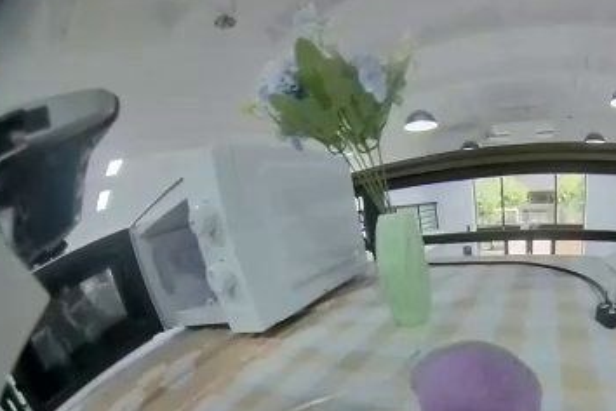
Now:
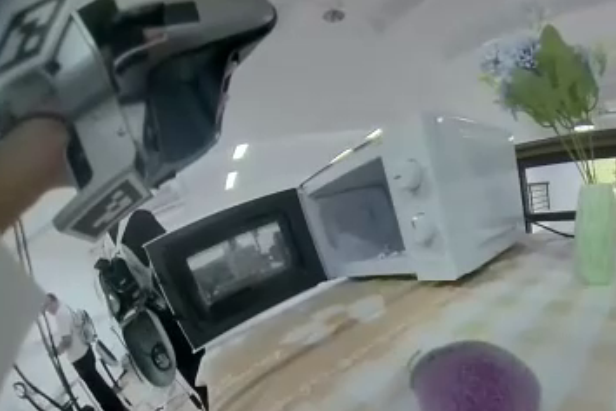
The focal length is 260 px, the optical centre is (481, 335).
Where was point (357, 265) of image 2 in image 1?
[190, 313]
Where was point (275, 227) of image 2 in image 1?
[108, 275]
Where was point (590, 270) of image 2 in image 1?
[398, 310]
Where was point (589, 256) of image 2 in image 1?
[392, 295]
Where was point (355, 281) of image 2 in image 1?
[190, 331]
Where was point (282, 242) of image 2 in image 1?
[115, 292]
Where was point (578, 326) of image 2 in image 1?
[359, 388]
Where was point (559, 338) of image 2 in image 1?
[330, 407]
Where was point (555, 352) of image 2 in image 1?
out of view
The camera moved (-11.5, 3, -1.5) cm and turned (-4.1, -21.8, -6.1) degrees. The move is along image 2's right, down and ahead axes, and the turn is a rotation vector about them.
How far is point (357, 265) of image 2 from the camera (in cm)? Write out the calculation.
Same point in image 1: (190, 313)
Lens distortion: too large to triangulate
Depth by eye ≈ 54.3 cm
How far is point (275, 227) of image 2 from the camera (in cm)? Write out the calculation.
Same point in image 1: (108, 275)
Lens distortion: too large to triangulate
Depth by eye ≈ 47.1 cm
